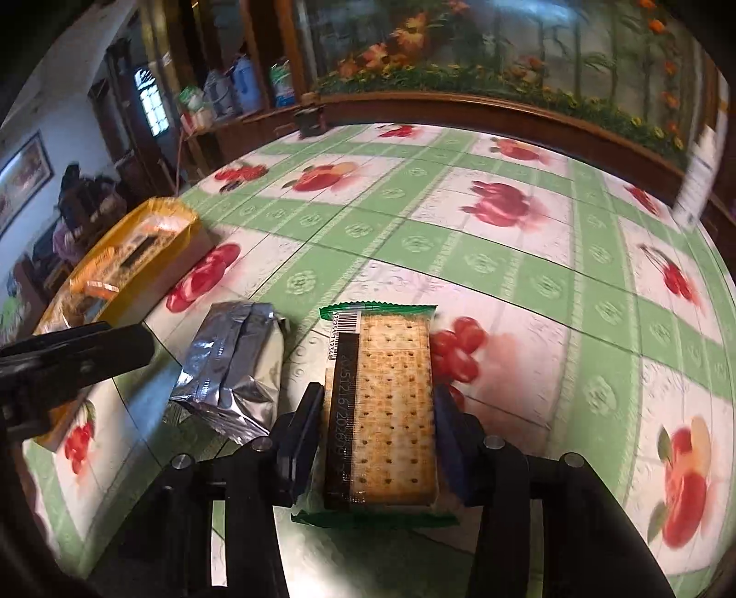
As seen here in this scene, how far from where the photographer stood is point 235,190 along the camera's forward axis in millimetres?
328

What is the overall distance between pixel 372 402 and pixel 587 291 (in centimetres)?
16.6

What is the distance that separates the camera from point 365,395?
0.112 metres

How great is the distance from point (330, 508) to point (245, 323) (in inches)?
4.03

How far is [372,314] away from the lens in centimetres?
14.0

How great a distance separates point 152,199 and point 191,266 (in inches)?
6.87

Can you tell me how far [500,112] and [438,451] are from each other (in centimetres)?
110.7

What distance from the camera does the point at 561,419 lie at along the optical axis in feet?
0.367

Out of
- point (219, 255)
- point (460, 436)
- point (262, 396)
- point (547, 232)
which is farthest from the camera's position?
point (219, 255)

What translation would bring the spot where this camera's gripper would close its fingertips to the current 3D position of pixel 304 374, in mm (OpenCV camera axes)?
(-39, -6, 16)

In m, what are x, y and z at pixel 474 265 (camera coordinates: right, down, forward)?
(0.067, -0.035, 0.183)

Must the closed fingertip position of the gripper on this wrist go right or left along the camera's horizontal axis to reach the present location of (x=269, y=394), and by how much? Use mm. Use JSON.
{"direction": "left", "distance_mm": 49}

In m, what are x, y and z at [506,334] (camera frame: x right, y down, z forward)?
(0.073, 0.010, 0.146)

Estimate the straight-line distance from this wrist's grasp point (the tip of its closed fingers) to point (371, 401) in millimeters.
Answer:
20

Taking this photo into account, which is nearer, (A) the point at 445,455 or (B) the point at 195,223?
(A) the point at 445,455

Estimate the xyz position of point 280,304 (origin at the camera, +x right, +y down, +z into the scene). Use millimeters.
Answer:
(-62, -8, 179)

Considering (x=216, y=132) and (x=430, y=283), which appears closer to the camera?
(x=430, y=283)

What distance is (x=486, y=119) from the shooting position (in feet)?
2.615

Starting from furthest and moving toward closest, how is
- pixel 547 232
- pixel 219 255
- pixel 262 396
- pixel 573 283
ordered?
pixel 219 255
pixel 547 232
pixel 573 283
pixel 262 396

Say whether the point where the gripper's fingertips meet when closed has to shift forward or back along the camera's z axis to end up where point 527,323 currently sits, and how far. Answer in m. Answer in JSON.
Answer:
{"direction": "forward", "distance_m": 0.020}

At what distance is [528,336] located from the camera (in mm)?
143

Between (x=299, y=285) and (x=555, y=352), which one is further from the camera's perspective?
(x=299, y=285)

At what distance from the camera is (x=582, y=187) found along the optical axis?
9.96 inches

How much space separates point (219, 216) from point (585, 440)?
0.383 metres

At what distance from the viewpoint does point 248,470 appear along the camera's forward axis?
0.062m

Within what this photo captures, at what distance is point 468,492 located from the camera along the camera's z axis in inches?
2.46

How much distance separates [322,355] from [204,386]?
0.066m
